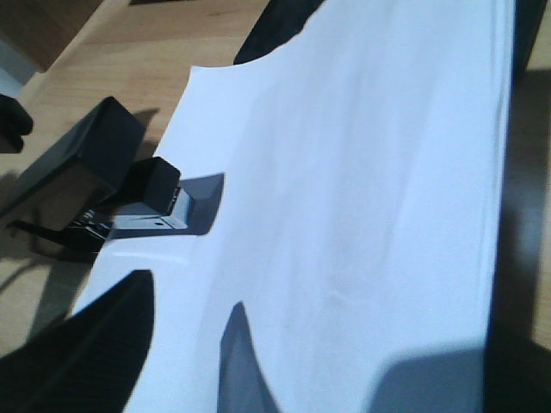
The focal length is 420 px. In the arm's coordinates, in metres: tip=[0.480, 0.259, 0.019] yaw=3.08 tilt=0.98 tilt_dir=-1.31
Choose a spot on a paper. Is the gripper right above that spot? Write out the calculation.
Paper: at (356, 139)
Spot straight below the gripper: (313, 322)
Gap right in the picture ≈ 0.022 m
Gap up in the picture ≈ 0.065 m
Picture right, in the arm's axes = (cos(yaw), sin(yaw)) = (cos(3.08), sin(3.08)) = (-0.998, 0.062)
Picture up, in the arm's axes = (-sin(yaw), cos(yaw)) = (-0.062, -0.998)
Move = gap right × picture right + gap up × picture up = 0.022 × (-0.998, 0.062) + 0.065 × (-0.062, -0.998) = (-0.026, -0.064) m
Target = tip + move = (0.480, 0.259) + (-0.026, -0.064) = (0.454, 0.195) m
Length of the move = √((-0.026)² + (-0.064)²) = 0.069 m
Lined up (within 0.02 m)? 0.069 ≥ 0.02, so no
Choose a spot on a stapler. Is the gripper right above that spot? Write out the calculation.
Stapler: at (84, 194)
Spot straight below the gripper: (313, 322)
Gap right in the picture ≈ -0.083 m
Gap up in the picture ≈ 0.050 m
Picture right, in the arm's axes = (cos(yaw), sin(yaw)) = (cos(3.08), sin(3.08)) = (-0.998, 0.062)
Picture up, in the arm's axes = (-sin(yaw), cos(yaw)) = (-0.062, -0.998)
Move = gap right × picture right + gap up × picture up = -0.083 × (-0.998, 0.062) + 0.050 × (-0.062, -0.998) = (0.080, -0.055) m
Target = tip + move = (0.480, 0.259) + (0.080, -0.055) = (0.560, 0.204) m
Length of the move = √(0.080² + (-0.055)²) = 0.097 m
Lined up (within 0.02 m)? 0.097 ≥ 0.02, so no
